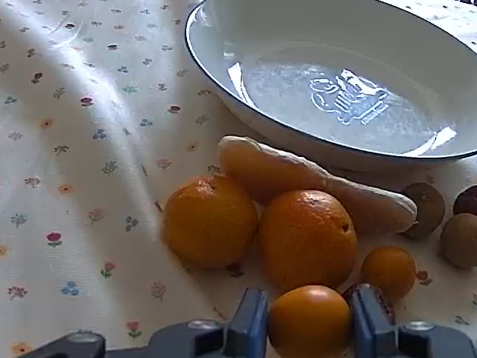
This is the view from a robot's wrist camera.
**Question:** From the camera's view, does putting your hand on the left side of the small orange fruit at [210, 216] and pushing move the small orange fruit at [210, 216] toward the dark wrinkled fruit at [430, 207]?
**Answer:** yes

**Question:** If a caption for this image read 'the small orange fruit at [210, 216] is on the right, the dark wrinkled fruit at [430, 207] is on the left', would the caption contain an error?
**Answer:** yes

